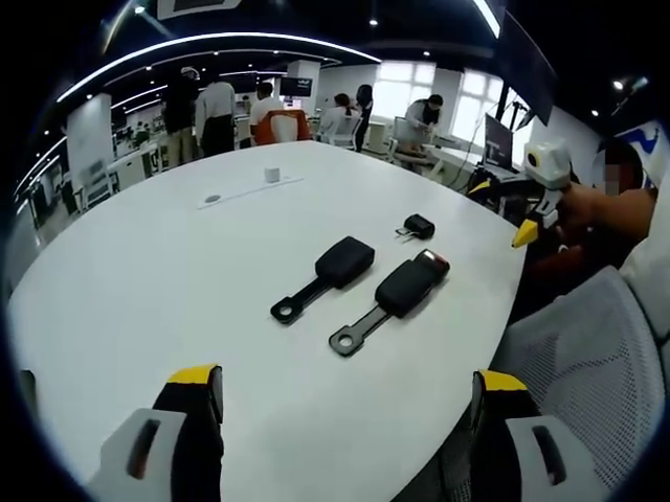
Find the depth of the spot at (403, 323). Tell me briefly.
That's 24.9cm.
Please report the distance between the lens and the spot at (374, 134). Tell me briefly.
I'd say 351.4cm.
Could you estimate how far the spot at (175, 273) is from the camera? Tell me briefly.
Maybe 25.2cm.
Is the spot at (252, 205) or the spot at (471, 267) the nearer one? Tell me briefly.
The spot at (471, 267) is closest.
How much further away from here is the spot at (464, 205) than the spot at (476, 259)? Tell me briefly.
22.8cm, approximately.
Find the distance between the spot at (252, 205) and the spot at (175, 273). Tell me briefly.
It comes to 22.4cm.
